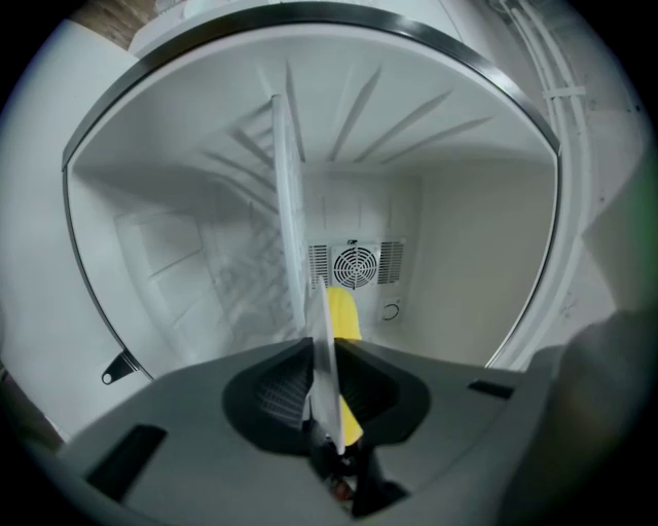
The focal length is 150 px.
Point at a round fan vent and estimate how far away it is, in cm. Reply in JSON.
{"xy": [355, 267], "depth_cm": 27.7}
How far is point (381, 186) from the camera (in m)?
0.237
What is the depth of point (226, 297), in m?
0.262
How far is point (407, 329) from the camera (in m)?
0.324
